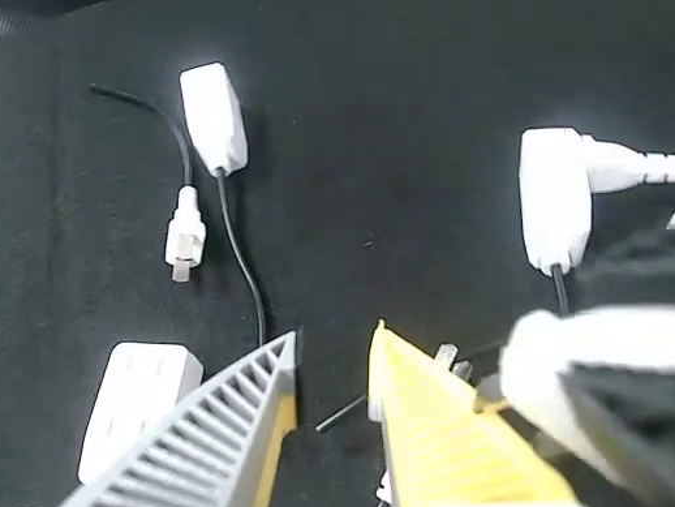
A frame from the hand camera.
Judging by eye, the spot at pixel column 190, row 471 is 87 mm from the camera.
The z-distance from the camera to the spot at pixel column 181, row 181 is 289 mm.
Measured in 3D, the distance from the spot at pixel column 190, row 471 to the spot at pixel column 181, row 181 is 220 mm.
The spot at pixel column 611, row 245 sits 235 mm from the camera.
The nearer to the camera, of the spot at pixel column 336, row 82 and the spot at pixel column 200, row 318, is the spot at pixel column 200, row 318.
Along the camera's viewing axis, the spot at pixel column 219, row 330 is 241 mm out.
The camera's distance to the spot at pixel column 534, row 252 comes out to 224 mm.
